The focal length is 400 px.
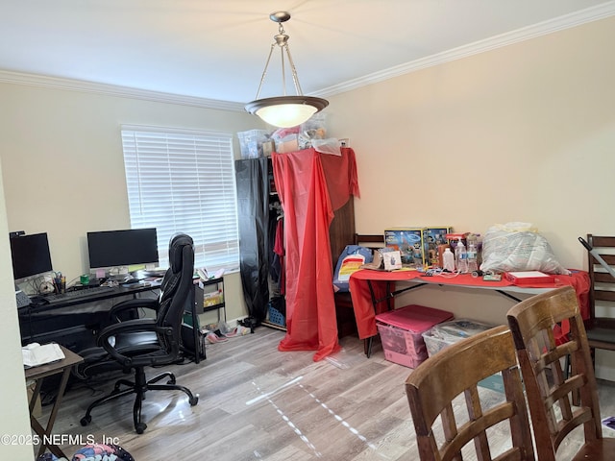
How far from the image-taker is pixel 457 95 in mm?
3338

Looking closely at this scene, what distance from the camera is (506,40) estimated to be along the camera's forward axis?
300 cm

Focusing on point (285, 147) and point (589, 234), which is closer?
point (589, 234)

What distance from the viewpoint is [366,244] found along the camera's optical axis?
4.11 meters

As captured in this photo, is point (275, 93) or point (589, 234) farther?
point (275, 93)

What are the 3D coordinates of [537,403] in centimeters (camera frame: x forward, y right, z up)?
(113, 64, -48)

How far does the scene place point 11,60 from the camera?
2914 mm

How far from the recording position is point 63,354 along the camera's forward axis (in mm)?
2027

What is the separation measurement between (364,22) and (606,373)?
2891 mm

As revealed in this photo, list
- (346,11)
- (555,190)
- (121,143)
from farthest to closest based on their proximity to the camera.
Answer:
1. (121,143)
2. (555,190)
3. (346,11)

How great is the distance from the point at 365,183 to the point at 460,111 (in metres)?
1.11

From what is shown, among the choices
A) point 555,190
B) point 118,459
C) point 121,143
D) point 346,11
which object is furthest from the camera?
point 121,143

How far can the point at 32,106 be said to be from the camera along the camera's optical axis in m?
3.28

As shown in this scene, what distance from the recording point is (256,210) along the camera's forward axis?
4324 mm

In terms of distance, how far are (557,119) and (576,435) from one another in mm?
2044

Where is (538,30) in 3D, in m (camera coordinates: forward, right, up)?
(2.85, 1.63, 1.41)

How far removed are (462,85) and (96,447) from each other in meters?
3.39

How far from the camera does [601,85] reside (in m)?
2.68

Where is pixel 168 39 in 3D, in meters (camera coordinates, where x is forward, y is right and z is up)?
(2.72, -0.93, 1.28)

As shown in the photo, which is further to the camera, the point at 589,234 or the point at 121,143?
the point at 121,143

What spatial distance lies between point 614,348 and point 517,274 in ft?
2.16

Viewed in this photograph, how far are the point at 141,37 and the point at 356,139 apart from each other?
7.06 ft

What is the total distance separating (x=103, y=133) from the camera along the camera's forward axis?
3.67 m
